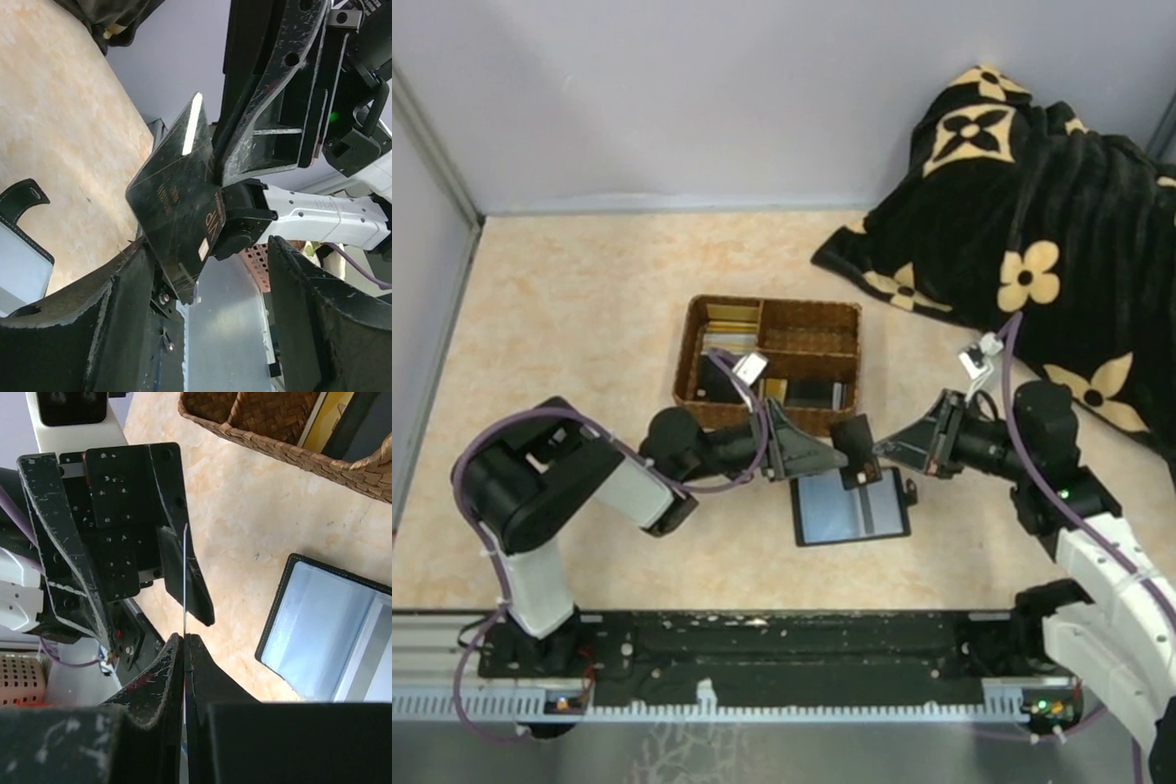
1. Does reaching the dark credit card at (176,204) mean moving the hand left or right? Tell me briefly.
Confirmed: left.
